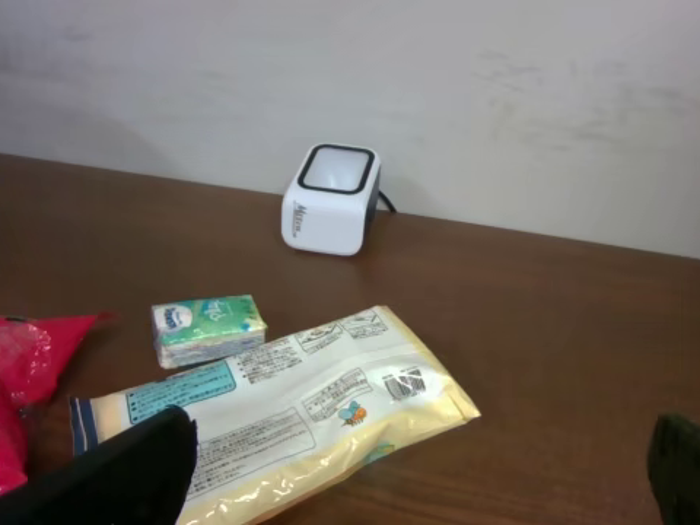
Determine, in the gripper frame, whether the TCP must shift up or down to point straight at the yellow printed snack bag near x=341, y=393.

Down

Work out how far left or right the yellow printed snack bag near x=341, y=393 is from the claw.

Left by 0.049 metres

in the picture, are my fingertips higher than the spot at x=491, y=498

Yes

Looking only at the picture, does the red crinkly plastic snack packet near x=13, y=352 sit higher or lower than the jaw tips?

Higher

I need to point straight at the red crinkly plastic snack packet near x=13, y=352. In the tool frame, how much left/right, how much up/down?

Left by 0.239 metres and down by 0.092 metres

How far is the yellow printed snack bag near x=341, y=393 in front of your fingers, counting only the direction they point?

0.159 metres

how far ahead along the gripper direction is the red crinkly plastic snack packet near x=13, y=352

0.154 metres

